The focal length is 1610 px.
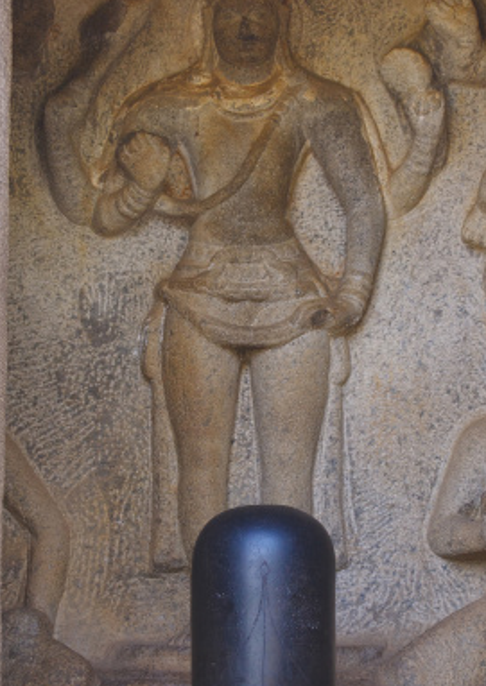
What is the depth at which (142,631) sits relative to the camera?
6151 millimetres

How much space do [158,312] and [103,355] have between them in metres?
0.29

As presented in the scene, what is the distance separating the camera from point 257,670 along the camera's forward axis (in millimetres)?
4809

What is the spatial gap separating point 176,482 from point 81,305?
832 millimetres

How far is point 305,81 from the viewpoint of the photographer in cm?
641

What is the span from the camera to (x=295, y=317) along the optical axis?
20.4ft

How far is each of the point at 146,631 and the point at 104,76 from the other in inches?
88.0

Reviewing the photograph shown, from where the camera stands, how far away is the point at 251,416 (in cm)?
632

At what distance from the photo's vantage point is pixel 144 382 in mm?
6401

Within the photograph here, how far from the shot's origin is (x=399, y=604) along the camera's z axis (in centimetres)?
618

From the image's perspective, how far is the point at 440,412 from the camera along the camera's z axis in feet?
20.8

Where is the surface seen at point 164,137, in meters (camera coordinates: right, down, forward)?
(-0.32, -0.82, 6.41)

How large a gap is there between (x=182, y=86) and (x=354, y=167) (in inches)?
30.5

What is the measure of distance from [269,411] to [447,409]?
721 millimetres

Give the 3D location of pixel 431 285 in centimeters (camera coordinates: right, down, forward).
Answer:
(76, -23, 644)

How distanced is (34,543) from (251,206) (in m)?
1.56

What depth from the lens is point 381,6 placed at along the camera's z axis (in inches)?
261

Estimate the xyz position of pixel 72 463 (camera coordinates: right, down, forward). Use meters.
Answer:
(-0.67, 0.47, 6.35)
